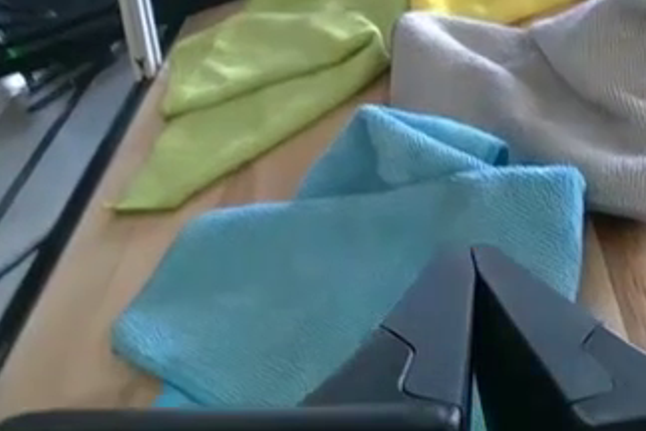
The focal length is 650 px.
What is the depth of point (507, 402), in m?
0.080
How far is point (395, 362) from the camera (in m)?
0.066
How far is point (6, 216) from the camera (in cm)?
212.5
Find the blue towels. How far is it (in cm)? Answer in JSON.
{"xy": [361, 218], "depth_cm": 30.4}
